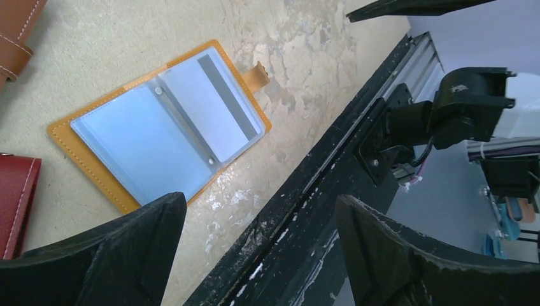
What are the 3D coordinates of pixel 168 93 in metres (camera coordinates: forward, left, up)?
(0.222, 0.085, 0.049)

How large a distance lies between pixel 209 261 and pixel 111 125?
13.6 centimetres

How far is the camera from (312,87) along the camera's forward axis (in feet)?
1.137

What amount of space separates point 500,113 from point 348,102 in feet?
0.567

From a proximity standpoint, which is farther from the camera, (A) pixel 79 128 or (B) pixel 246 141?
(B) pixel 246 141

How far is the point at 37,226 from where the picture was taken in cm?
17.2

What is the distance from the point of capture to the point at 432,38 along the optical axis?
0.588m

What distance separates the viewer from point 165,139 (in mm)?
218

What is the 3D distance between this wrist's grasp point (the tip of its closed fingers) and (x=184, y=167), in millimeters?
103

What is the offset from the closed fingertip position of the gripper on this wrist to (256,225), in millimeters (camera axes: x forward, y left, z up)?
(139, 10, -50)

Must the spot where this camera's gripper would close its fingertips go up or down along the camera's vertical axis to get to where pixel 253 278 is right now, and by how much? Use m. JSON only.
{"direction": "down", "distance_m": 0.093}

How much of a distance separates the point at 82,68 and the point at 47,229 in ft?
0.368

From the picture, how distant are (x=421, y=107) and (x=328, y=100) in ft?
0.436

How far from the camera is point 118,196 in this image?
19.6 cm

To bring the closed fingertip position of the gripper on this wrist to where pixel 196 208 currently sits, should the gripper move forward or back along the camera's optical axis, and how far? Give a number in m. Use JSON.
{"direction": "forward", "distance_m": 0.089}

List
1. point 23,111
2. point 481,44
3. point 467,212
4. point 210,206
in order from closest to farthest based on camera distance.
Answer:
1. point 23,111
2. point 210,206
3. point 481,44
4. point 467,212

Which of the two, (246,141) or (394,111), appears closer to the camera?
(246,141)

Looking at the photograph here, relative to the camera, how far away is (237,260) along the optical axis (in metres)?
0.271

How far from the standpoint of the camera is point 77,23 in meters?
0.196

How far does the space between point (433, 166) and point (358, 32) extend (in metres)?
0.294

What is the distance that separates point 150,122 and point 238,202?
10.7 centimetres

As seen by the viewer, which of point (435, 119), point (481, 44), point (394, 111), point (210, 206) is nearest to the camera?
point (210, 206)

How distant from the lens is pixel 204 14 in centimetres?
26.1

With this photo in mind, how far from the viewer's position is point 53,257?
0.065 m

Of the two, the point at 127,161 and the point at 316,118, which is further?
the point at 316,118

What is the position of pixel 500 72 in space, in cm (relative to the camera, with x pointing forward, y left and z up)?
(31.6, -26.4, 9.4)

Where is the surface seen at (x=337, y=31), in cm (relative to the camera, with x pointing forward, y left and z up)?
(39.1, -9.1, 17.5)
